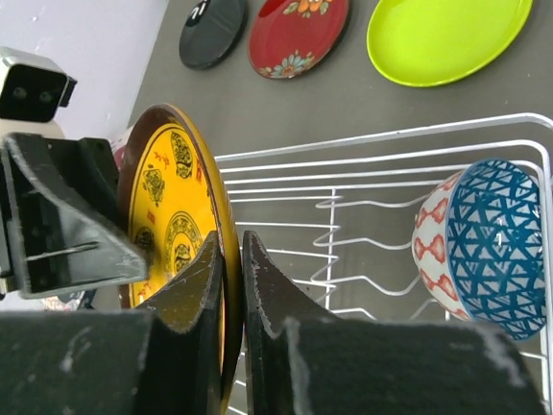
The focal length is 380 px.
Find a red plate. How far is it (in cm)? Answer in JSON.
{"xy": [300, 23], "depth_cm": 51.0}
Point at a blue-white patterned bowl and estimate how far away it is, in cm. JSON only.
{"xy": [493, 236], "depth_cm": 29.1}
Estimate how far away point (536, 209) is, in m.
0.271
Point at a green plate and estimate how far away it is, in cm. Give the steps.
Position in the image: (458, 9)
Edge pixels: (371, 20), (525, 20)
Span in pixels = 525 - 371 = 154 px
Real span ~ 14.8 cm
Depth = focal length * real span / span in pixels = 380 * 14.8 / 154 = 36.5 cm
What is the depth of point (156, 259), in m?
0.214
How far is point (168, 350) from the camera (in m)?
0.035
